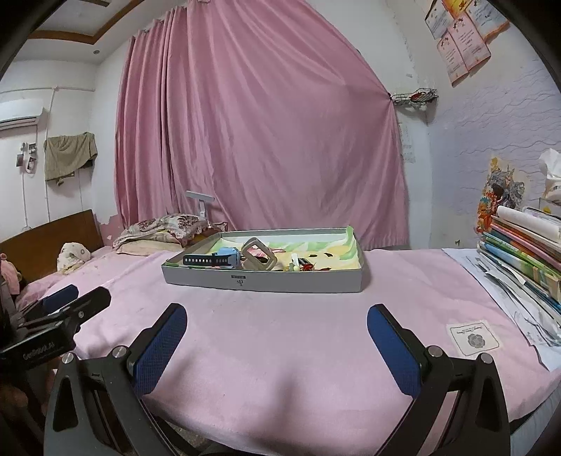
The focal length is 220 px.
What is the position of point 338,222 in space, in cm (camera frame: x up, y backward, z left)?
(14.2, -134.3, -39.1)

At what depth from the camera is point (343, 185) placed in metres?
1.267

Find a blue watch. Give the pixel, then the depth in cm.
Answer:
[214, 259], 34.1 cm

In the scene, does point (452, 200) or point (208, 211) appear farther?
point (208, 211)

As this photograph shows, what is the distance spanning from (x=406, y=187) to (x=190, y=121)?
158.8 centimetres

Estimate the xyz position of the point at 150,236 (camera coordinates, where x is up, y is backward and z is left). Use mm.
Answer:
(52, -1213, 810)

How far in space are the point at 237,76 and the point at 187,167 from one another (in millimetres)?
787

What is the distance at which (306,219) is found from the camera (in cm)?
139.7

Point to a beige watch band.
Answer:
(258, 259)

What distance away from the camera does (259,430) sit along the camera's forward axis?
0.112 meters

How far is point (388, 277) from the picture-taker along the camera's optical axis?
308 mm

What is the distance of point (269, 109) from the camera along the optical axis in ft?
3.957

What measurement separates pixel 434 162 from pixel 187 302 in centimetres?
147.4

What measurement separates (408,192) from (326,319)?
4.209ft

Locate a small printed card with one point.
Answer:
[473, 339]

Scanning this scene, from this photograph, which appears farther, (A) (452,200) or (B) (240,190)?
(B) (240,190)

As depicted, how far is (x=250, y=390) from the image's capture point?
0.151 meters

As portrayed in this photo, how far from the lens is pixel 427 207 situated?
1.160 m

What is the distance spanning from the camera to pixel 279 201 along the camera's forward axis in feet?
4.598

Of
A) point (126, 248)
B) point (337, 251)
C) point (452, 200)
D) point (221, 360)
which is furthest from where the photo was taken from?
point (126, 248)
